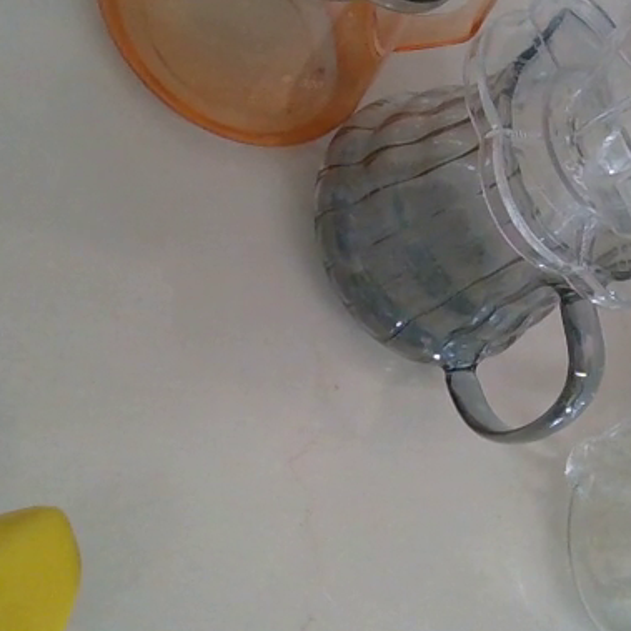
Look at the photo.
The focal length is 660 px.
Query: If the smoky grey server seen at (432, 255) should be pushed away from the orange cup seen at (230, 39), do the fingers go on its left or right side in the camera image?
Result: left
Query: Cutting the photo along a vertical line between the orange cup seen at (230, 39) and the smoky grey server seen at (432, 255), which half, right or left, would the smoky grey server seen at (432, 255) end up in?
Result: right
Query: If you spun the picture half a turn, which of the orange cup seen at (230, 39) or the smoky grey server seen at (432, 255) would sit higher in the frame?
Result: the smoky grey server
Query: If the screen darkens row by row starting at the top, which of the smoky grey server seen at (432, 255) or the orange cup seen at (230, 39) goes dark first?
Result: the orange cup
